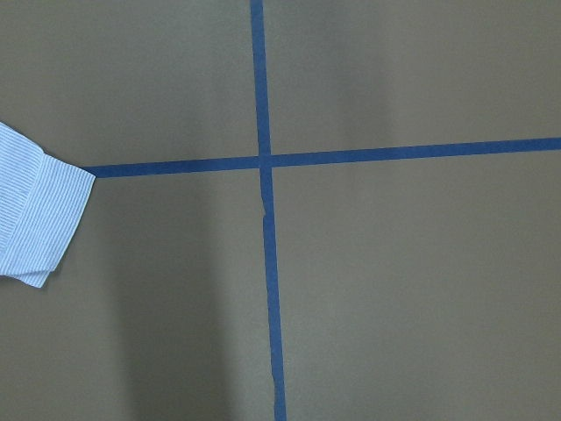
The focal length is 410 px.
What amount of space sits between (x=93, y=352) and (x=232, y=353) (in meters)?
0.117

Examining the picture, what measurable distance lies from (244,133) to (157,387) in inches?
8.86

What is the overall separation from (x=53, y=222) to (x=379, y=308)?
27.9cm

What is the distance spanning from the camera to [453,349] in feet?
1.124

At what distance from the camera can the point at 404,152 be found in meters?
0.332

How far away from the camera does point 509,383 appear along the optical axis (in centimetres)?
34.5

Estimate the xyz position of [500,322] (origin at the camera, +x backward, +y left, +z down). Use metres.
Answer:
(-0.341, -0.184, 0.095)

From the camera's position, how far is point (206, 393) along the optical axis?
34.3 cm

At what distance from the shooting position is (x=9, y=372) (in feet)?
1.116

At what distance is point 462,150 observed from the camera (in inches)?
13.08

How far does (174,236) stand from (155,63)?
14.0cm

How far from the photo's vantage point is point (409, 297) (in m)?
0.340

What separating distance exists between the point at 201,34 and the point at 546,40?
0.917 ft

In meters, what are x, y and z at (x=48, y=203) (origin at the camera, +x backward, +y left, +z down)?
(-0.331, 0.191, -0.005)

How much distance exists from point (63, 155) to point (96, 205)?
0.048 meters

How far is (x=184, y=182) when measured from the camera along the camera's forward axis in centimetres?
33.2

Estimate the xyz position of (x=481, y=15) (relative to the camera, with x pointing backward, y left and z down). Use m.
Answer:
(-0.325, -0.161, -0.156)

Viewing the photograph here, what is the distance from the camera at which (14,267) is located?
1.079ft
